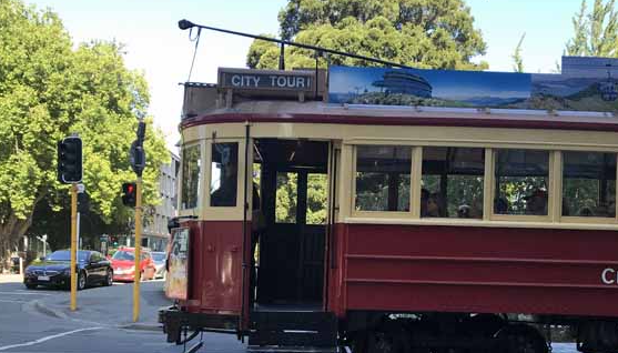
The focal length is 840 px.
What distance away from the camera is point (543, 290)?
9.10 meters

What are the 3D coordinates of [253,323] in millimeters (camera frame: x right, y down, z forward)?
(-607, 1611, 9277)

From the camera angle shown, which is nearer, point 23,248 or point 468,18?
point 468,18

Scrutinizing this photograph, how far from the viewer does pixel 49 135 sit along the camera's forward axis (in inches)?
1569

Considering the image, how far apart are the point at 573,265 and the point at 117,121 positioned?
35591 mm

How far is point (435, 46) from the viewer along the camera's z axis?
3772cm

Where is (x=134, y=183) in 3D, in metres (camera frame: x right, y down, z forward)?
(-3.48, 0.14, 17.06)

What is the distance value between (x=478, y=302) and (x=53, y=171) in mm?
33437

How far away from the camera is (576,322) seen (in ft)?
30.6

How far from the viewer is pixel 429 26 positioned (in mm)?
39606

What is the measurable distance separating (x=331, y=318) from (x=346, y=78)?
274cm

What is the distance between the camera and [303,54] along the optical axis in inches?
1387

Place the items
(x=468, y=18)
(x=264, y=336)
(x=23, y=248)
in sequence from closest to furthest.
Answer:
(x=264, y=336), (x=468, y=18), (x=23, y=248)

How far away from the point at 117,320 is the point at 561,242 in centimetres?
1120

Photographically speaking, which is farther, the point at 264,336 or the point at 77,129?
the point at 77,129

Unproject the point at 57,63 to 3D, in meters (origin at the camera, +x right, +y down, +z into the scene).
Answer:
(-11.79, -5.28, 40.15)

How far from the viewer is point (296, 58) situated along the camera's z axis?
34.3 m

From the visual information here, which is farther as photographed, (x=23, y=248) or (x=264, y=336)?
(x=23, y=248)

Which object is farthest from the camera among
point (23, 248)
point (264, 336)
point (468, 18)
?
point (23, 248)

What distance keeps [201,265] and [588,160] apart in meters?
4.49

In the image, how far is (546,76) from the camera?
9552 mm

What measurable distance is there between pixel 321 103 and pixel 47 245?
4689 centimetres

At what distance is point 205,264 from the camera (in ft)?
31.3
